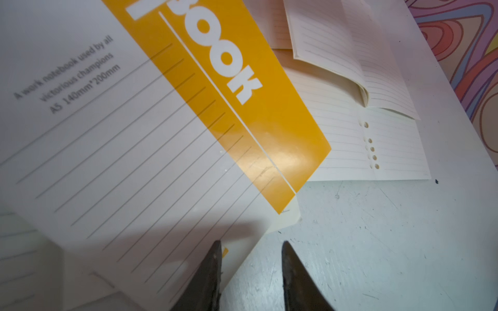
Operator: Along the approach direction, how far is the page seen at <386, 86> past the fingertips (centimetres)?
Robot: It's 22.4cm.
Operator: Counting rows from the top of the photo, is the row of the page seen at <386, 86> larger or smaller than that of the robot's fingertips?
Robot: The row number is smaller for the page seen at <386, 86>.
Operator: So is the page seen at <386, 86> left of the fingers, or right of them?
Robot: Right.
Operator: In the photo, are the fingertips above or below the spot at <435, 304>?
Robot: In the photo, the fingertips are above the spot at <435, 304>.
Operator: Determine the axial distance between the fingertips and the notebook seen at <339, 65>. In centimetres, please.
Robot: 13.7cm along the approach axis.
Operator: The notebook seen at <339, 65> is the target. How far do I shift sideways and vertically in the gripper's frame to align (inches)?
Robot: It's 3.7in to the right and 3.3in up in the gripper's frame.
